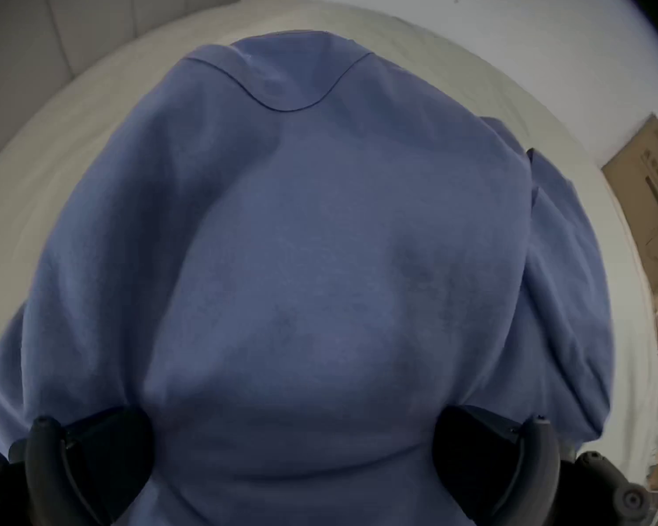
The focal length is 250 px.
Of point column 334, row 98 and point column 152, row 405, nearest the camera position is point column 152, row 405.
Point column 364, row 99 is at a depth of 0.11 m.
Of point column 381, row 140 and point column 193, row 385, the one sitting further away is point column 381, row 140.
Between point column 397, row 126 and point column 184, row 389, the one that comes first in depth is point column 184, row 389.
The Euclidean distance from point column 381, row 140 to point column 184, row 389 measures 0.12 m.
